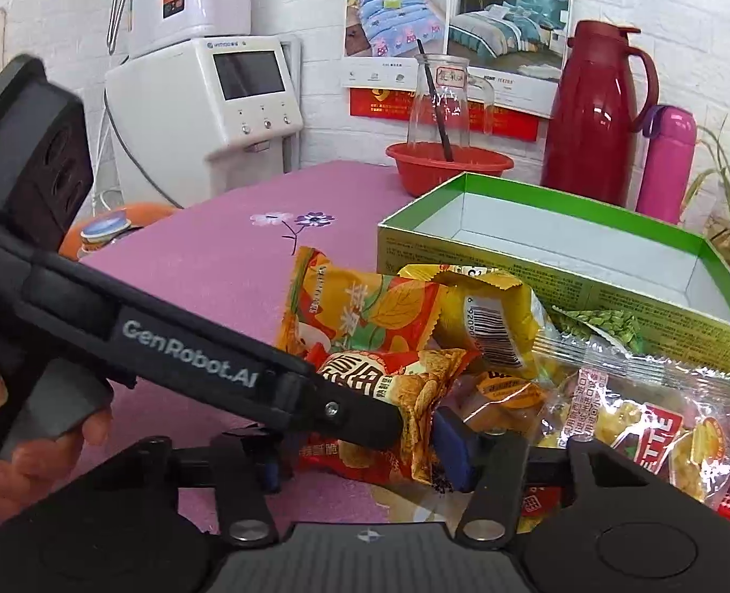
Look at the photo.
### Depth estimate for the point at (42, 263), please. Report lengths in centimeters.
In this image, the depth of the point at (42, 263) is roughly 7.2cm.

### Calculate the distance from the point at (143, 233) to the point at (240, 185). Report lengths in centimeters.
The segment joining the point at (143, 233) and the point at (240, 185) has a length of 32.7cm.

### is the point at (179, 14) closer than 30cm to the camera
no

